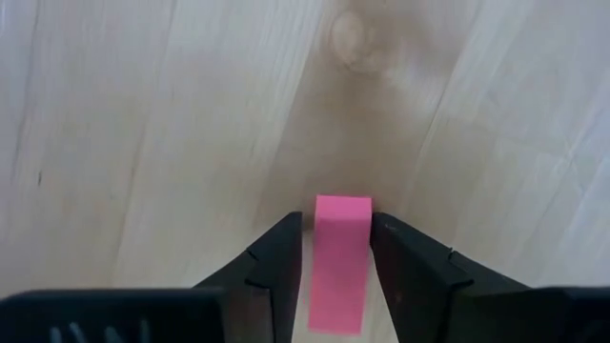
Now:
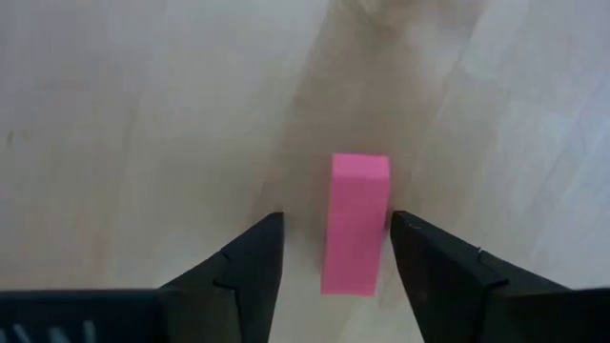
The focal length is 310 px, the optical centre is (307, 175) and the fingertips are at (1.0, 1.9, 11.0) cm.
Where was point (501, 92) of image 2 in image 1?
[486, 133]
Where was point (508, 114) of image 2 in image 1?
[495, 155]
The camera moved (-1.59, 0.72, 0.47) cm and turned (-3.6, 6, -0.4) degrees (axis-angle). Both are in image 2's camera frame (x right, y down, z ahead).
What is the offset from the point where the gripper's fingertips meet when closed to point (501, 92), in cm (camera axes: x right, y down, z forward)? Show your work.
Same point in image 1: (486, 133)
Lens distortion: small
Corrected for the turn = (486, 133) rotated by (3.6, -6, 0.4) degrees = (447, 117)
Disparity in x = 447 - 501 = -54 px
Pixels from centre = 447 - 307 = 140 px
Depth = (focal length × move right - pixels from centre × move ahead) / disparity = (310 × (-1.59) - 140 × 0.47) / (-54) = (-492.9 - 65.8) / (-54) = -558.7 / (-54) = 10.3 cm
Right of the camera = (x - centre x) × depth / focal length = (501 - 307) × 10.3 / 310 = 6.4 cm
Down from the camera = (y - centre y) × depth / focal length = (92 - 175) × 10.3 / 310 = -2.8 cm
Offset = (right, down, depth) - fingertips = (6.4, -2.8, 10.3) - (1.0, 1.9, 11.0) = (5.4, -4.7, -0.7) cm
Would closing now pinch that exact spot? no
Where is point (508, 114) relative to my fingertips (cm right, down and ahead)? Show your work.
Same point in image 1: (495, 155)
Lens distortion: small
Corrected for the turn = (495, 155) rotated by (3.6, -6, 0.4) degrees = (454, 138)
Disparity in x = 454 - 508 = -54 px
Pixels from centre = 454 - 307 = 147 px
Depth = (focal length × move right - pixels from centre × move ahead) / disparity = (310 × (-1.59) - 147 × 0.47) / (-54) = (-492.9 - 69.09) / (-54) = -561.99 / (-54) = 10.4 cm
Right of the camera = (x - centre x) × depth / focal length = (508 - 307) × 10.4 / 310 = 6.7 cm
Down from the camera = (y - centre y) × depth / focal length = (114 - 175) × 10.4 / 310 = -2.0 cm
Offset = (right, down, depth) - fingertips = (6.7, -2.0, 10.4) - (1.0, 1.9, 11.0) = (5.7, -3.9, -0.6) cm
Would closing now pinch that exact spot? no
